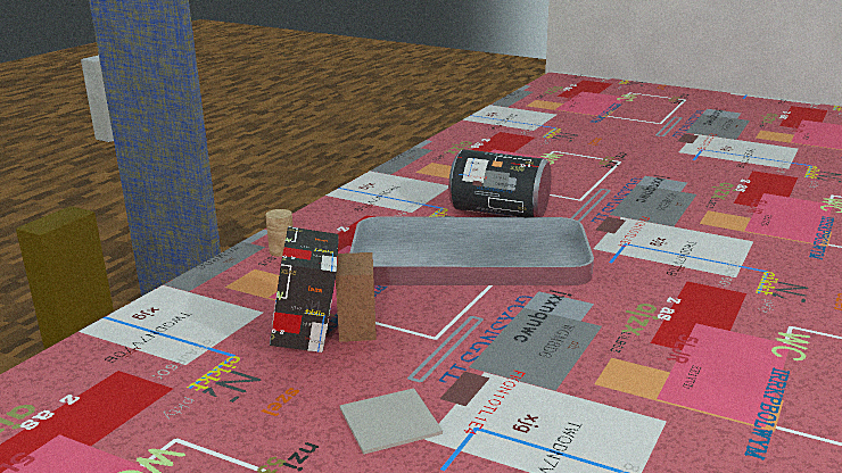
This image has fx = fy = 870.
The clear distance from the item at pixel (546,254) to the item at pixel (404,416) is 19.3 cm.
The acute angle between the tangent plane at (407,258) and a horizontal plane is 0°.
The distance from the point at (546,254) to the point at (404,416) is 33.5 cm.
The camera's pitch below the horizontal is 24°.
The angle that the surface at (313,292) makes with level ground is 90°.
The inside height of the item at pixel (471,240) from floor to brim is 1.8 cm.
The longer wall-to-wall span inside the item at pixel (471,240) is 24.9 cm.
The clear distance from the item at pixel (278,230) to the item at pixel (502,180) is 19.5 cm.
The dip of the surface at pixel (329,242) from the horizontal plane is 12°.
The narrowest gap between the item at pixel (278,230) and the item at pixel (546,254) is 6.6 cm.
